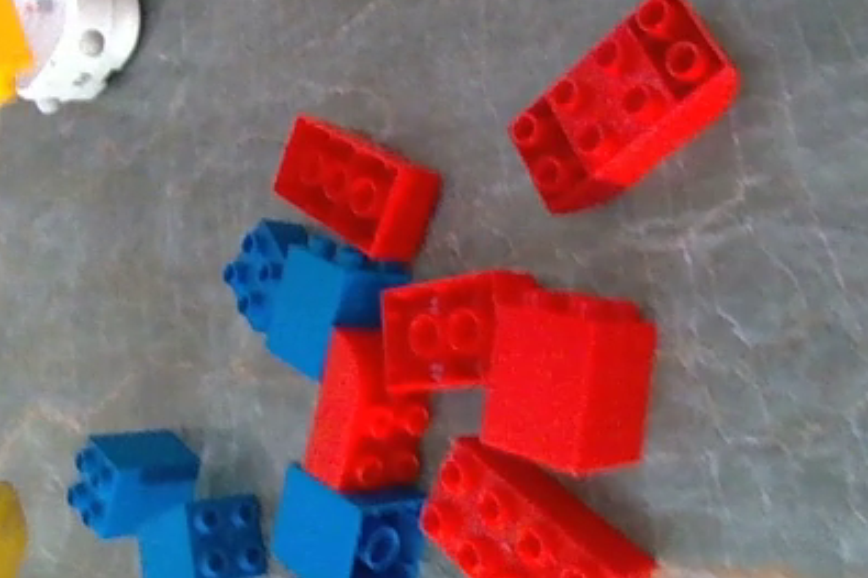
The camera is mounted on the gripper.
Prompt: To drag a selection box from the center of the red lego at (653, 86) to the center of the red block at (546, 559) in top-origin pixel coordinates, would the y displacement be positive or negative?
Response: positive

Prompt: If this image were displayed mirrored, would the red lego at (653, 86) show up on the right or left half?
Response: left

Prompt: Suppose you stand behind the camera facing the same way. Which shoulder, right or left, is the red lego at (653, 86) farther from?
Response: left

